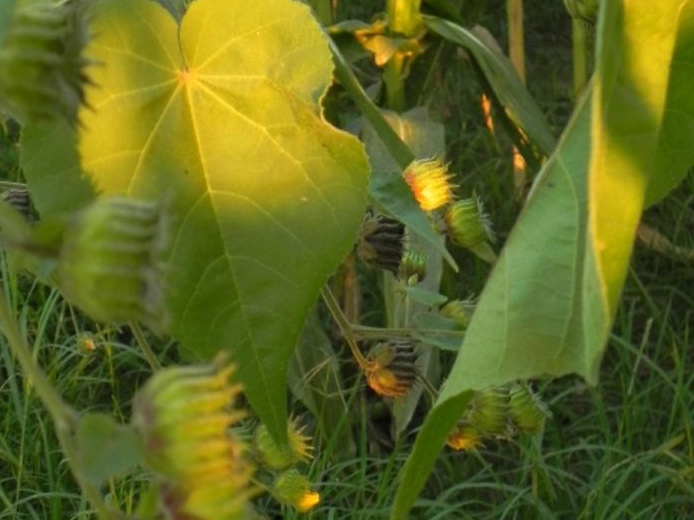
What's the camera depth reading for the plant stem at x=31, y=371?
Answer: ~13.6in
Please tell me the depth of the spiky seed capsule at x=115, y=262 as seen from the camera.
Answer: ~13.7in
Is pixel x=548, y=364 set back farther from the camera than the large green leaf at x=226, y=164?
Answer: no
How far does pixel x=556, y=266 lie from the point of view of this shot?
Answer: ~17.0in
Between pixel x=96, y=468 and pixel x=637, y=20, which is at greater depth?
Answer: pixel x=637, y=20
